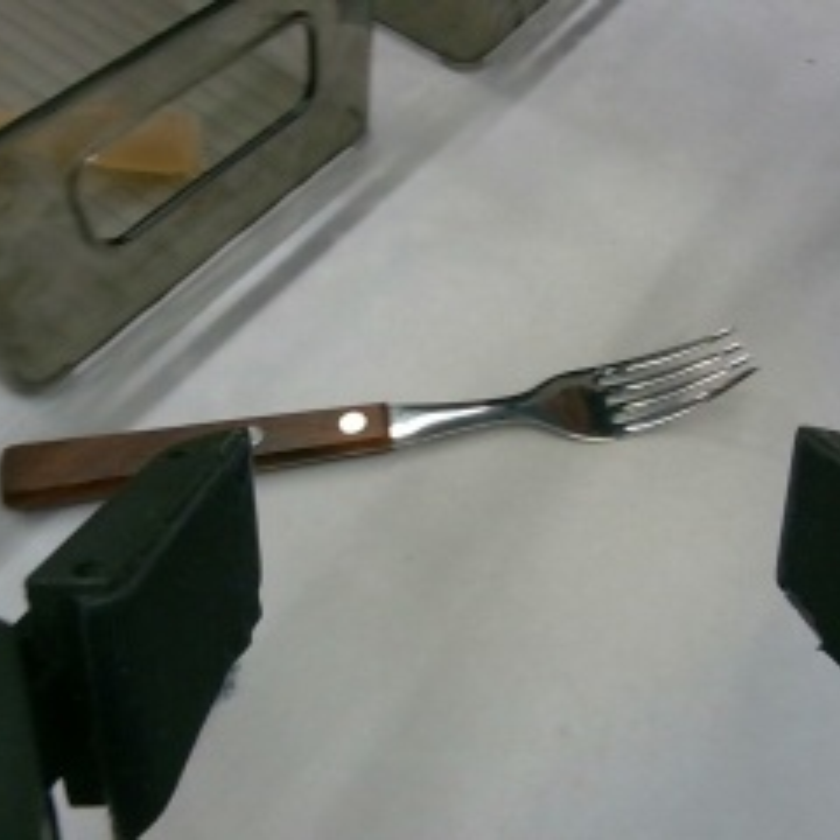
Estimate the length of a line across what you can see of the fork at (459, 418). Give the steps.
True span ~ 21.4 cm
Opposite edges: (1, 493), (751, 371)
Apparent span = sqrt((751 - 1)**2 + (493 - 371)**2) = 760 px
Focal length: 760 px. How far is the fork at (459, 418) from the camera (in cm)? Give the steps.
Distance from the camera = focal length * true span / apparent span = 760 * 21.4 / 760 = 21.4 cm
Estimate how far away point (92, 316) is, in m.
0.20
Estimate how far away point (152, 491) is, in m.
0.08
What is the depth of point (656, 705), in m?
0.19
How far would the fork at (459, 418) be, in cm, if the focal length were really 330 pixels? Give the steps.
Distance from the camera = focal length * true span / apparent span = 330 * 21.4 / 760 = 9.3 cm
